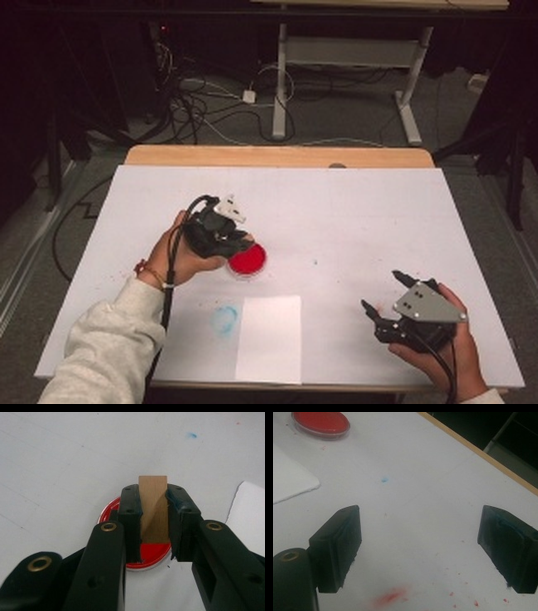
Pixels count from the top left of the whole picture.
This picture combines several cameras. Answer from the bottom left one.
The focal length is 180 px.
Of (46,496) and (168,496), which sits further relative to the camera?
(46,496)

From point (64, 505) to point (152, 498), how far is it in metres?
0.14

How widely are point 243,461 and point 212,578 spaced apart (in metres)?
0.18

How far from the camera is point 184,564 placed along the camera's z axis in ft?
0.57

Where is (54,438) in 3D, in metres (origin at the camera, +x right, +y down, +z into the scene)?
(-0.101, -0.096, 0.239)

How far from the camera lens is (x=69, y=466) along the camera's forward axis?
0.22 metres

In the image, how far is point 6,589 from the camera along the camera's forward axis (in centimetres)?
5.2

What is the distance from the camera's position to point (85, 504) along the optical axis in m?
0.21

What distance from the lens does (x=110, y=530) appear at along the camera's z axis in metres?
0.07

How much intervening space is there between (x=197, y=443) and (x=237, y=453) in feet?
0.16

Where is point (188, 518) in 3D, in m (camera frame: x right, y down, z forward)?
(0.025, 0.003, 0.080)

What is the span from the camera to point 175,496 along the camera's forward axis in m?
0.09

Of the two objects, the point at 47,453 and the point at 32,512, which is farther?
the point at 47,453

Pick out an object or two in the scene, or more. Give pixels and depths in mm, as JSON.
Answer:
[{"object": "small wooden block", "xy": [154, 505], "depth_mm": 101}, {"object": "red ink dish", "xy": [153, 555], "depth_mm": 168}]

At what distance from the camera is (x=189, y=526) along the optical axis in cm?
8.1

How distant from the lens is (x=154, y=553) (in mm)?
168

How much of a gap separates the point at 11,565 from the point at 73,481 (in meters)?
0.11

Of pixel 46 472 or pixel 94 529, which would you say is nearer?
pixel 94 529
